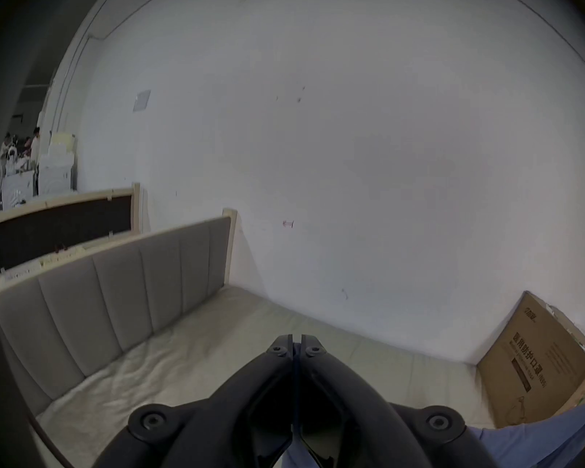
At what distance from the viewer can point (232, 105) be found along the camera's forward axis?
87.5 cm

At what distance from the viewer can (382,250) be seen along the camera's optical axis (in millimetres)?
777

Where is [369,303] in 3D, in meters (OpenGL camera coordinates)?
(0.339, -0.306, -0.834)

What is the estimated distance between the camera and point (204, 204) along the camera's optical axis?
3.378ft

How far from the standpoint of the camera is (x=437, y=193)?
25.90 inches

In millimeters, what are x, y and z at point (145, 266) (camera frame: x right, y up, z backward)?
(-446, -92, -515)

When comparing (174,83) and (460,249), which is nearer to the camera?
(460,249)

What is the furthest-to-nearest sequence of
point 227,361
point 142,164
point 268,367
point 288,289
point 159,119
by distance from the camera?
point 142,164 → point 159,119 → point 288,289 → point 227,361 → point 268,367

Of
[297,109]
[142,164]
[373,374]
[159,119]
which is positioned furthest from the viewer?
[142,164]

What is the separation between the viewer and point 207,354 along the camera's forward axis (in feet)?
1.880

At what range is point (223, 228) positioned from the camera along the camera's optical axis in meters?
0.888

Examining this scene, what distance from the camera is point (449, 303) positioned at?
2.302ft

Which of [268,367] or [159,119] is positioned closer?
[268,367]

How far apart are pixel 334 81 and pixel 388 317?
1.057 meters

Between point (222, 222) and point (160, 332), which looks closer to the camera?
point (160, 332)

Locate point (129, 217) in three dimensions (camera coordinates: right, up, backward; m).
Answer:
(-1.141, 0.132, -1.152)

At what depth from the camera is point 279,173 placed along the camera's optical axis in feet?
2.837

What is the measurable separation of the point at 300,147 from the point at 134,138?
135.0cm

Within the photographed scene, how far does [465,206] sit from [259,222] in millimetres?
892

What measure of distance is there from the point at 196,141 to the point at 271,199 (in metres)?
0.567

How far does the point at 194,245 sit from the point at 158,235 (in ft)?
0.566

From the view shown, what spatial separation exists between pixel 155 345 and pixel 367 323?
0.882m

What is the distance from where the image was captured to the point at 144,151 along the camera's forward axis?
1.146m
